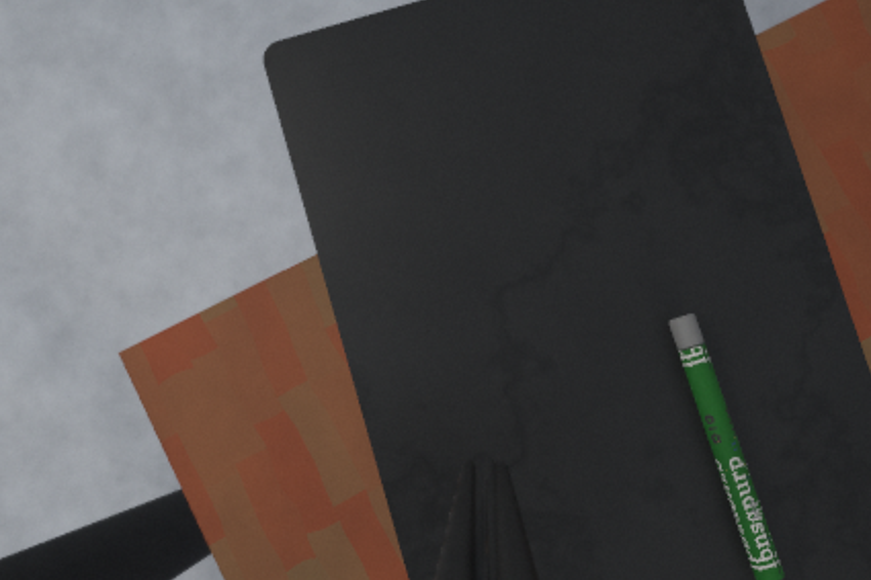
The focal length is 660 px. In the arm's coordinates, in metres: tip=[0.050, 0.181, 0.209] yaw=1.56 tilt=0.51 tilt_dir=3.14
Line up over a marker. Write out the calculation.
Marker: pixel (730, 462)
Spot straight below the gripper: (481, 417)
Offset right in the picture ≈ 0.111 m
Offset up in the picture ≈ -0.018 m
Picture right, in the arm's axes = (cos(yaw), sin(yaw)) = (cos(1.56), sin(1.56)) = (0.011, 1.000)
Picture up, in the arm's axes = (-sin(yaw), cos(yaw)) = (-1.000, 0.011)
Move = offset right * picture right + offset up * picture up = 0.111 * (0.011, 1.000) + (-0.018) * (-1.000, 0.011) = (0.019, 0.111) m
New position = tip + move = (0.050, 0.181) + (0.019, 0.111) = (0.069, 0.292) m
Distance to move = sqrt(0.019^2 + 0.111^2) = 0.113 m
Lined up before the move (within 0.02 m)? 0.113 >= 0.02, so no
